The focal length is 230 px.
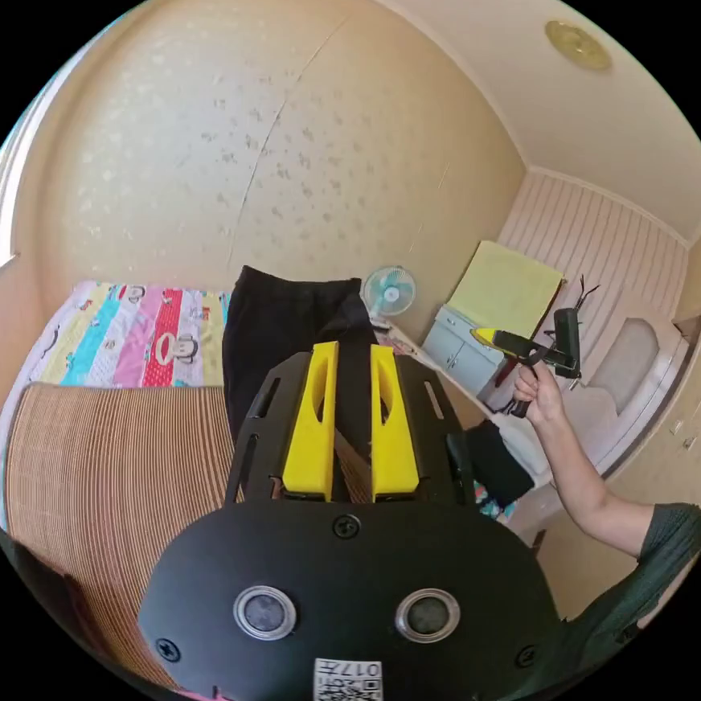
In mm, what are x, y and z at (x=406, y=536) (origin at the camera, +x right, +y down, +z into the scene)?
(13, 46, 43)

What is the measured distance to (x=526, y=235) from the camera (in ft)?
6.84

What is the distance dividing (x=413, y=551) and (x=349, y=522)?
0.71 inches

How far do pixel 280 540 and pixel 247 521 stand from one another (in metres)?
0.01

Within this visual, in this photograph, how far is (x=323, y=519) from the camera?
48 mm

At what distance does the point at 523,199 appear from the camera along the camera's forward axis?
2.02 metres

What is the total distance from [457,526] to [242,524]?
5.6cm

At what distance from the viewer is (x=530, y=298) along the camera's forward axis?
6.001ft

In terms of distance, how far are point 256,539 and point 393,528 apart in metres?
0.04

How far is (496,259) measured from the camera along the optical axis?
2.10 meters

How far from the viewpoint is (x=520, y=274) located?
190.1cm

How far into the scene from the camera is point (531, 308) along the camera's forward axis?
182.6 cm

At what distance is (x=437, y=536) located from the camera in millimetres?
43

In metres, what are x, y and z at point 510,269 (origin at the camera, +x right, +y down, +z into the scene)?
(1.721, -0.872, 1.975)

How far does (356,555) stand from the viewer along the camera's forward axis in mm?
40

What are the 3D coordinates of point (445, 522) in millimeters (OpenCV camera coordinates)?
(24, 45, 45)
